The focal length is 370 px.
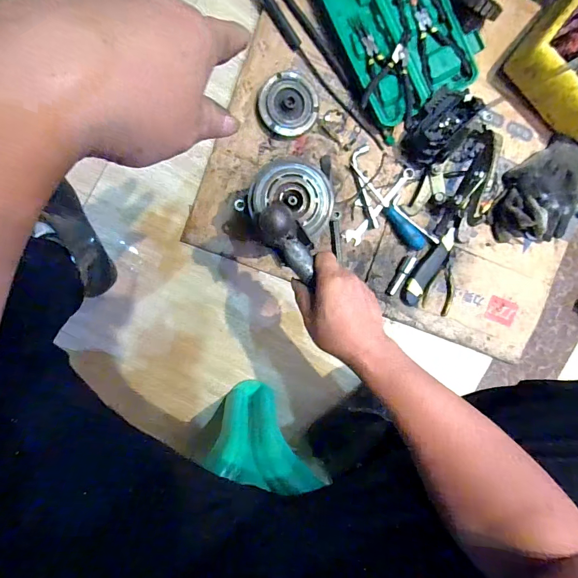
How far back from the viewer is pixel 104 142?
0.138 m

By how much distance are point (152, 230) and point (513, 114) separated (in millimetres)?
701

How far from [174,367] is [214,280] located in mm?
174

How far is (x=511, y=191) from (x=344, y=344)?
0.541 meters

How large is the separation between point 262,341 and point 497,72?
0.663 metres

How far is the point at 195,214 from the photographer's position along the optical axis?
64.4 centimetres

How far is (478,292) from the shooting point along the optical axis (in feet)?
2.342

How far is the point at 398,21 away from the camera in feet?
2.076

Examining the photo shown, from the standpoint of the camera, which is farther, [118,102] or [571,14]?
[571,14]

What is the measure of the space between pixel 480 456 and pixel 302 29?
2.253ft

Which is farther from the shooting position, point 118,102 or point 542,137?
point 542,137

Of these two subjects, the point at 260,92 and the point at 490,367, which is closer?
the point at 260,92

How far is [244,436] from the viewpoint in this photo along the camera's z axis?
1.797 ft

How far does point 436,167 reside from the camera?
65.5 centimetres

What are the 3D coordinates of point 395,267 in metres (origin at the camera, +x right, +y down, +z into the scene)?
(0.199, -0.040, 0.683)

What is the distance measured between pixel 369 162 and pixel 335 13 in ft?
0.833

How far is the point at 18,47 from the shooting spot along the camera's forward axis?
118 millimetres

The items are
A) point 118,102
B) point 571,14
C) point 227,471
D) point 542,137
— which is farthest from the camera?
point 542,137

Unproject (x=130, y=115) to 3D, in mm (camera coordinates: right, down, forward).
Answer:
(-62, -68, 145)

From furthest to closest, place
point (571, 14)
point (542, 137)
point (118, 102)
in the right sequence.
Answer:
point (542, 137)
point (571, 14)
point (118, 102)

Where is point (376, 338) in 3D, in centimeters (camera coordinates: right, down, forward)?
(8.8, 5.0, 37.0)

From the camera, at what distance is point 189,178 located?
644 millimetres

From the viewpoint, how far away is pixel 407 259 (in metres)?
0.679
